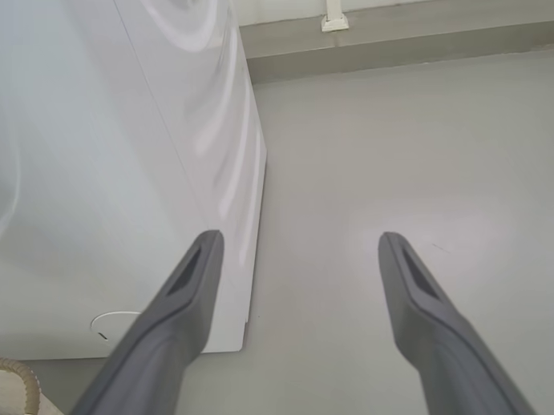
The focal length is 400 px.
Compute the depth of the point at (531, 233) in camera coordinates. Roughly is fine. 56 cm
If you measured from the camera, would the point at (337, 354) or the point at (297, 146) be closer? the point at (337, 354)
Work out how far the point at (256, 68) is from the camera's viewpoint. Roughly is fine. 104 cm
Is the point at (350, 80) less than 220 cm out from the lens? Yes or no? yes
Distance, the point at (37, 214) to the point at (10, 73)? Roughly is fine. 12 cm
Camera distance of the point at (10, 73)? Roughly is fine. 24 cm
